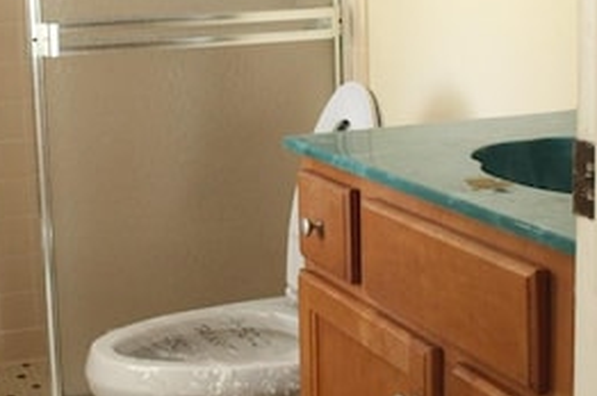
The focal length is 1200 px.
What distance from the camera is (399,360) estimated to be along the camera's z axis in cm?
165

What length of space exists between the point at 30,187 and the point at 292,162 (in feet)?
3.05

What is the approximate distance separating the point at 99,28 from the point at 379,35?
653 mm

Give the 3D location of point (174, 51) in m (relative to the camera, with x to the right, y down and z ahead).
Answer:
(-0.29, -0.34, 2.75)

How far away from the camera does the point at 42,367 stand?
3.45 meters

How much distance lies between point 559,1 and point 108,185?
118 cm

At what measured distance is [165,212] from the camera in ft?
9.25

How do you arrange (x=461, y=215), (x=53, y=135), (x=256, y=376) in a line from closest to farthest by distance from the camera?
(x=461, y=215) < (x=256, y=376) < (x=53, y=135)

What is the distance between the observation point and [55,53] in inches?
105

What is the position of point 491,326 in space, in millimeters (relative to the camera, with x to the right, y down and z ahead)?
(223, 148, 1428)

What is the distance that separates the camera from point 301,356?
202 cm

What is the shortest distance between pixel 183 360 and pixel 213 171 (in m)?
0.65

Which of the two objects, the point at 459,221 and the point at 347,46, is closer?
the point at 459,221

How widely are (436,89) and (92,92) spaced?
2.56ft

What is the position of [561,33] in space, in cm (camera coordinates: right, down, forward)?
(45, -28, 207)

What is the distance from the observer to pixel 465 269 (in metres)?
1.47

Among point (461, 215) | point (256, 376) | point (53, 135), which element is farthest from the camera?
point (53, 135)

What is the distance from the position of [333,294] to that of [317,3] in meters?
1.18

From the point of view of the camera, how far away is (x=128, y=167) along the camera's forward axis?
2.77 m

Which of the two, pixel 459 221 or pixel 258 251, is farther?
pixel 258 251

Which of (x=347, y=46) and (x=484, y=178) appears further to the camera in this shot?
(x=347, y=46)

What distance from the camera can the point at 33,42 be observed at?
2625 mm

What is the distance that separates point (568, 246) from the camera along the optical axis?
4.18 ft
